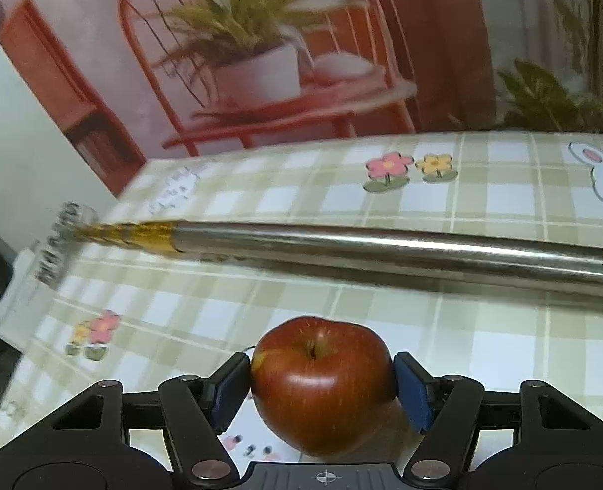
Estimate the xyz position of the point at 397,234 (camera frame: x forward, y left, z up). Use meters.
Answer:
(0.218, -0.057, 0.007)

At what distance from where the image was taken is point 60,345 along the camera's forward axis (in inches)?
13.18

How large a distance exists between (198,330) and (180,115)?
48.0cm

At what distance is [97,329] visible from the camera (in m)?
0.322

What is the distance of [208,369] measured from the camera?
242mm

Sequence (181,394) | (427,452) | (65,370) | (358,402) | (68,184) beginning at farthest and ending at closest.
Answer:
(68,184)
(65,370)
(358,402)
(181,394)
(427,452)

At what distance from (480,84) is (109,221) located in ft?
1.775

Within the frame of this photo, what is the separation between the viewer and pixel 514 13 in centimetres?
33.5

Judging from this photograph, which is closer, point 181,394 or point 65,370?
point 181,394

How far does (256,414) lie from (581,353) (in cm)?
19.0

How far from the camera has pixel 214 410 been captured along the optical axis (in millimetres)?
94

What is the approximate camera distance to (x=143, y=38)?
0.496 metres

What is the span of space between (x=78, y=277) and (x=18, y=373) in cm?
14.9

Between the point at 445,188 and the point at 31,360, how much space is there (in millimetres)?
473

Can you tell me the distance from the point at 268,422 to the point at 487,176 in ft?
0.778

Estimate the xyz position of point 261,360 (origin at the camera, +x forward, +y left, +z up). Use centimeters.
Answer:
(13.2, 1.5, -4.2)

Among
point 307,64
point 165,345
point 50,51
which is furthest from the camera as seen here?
point 50,51

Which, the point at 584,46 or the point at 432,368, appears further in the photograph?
the point at 584,46

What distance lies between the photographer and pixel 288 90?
533 millimetres

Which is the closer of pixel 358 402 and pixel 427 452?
pixel 427 452

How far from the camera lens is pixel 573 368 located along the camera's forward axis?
0.147 metres

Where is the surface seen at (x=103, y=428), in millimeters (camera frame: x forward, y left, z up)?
(63, 42, -37)

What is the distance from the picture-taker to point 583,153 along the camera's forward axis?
23.6 centimetres
